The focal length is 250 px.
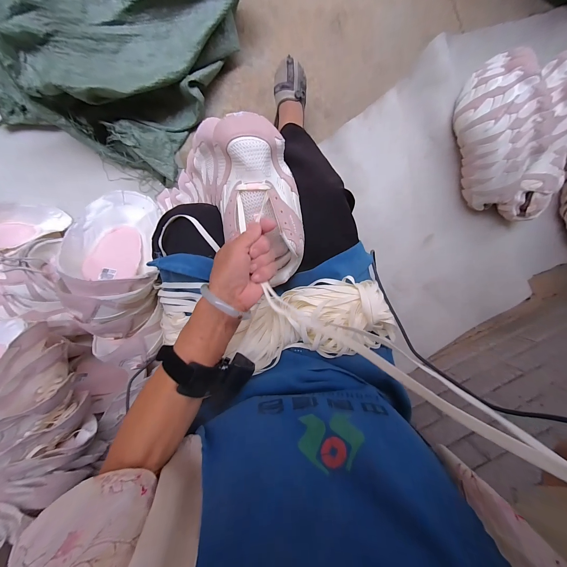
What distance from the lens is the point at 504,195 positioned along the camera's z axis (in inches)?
26.90

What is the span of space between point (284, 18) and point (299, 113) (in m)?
0.342

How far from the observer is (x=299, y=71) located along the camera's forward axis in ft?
2.037

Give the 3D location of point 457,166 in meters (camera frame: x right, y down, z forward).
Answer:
(0.534, -0.358, 0.773)

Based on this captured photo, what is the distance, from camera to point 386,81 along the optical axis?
0.765 metres

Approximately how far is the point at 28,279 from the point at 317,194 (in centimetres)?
66.7

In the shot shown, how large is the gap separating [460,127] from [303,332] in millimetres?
784

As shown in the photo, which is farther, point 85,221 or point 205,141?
point 85,221

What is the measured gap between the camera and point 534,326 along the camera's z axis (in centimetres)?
80.8

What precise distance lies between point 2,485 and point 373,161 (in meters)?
1.177

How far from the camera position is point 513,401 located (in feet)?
1.909

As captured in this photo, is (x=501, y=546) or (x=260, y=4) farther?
(x=260, y=4)

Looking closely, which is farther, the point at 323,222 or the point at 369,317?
the point at 323,222

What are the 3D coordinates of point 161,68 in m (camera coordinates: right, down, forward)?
(-0.294, -0.520, 0.609)

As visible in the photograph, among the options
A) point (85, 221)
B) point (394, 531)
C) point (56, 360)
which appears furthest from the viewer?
point (56, 360)

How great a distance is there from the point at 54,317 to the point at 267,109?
78.4 centimetres

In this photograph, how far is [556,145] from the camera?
70.3 centimetres

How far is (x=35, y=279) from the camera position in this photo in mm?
579

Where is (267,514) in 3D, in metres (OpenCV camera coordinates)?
(-0.012, 0.174, 0.190)

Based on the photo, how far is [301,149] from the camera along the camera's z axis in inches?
21.12

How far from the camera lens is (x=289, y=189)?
0.366 meters

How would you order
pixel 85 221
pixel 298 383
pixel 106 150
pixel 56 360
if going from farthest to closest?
pixel 106 150 > pixel 56 360 > pixel 85 221 > pixel 298 383

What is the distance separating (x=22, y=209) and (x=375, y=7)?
3.747 feet
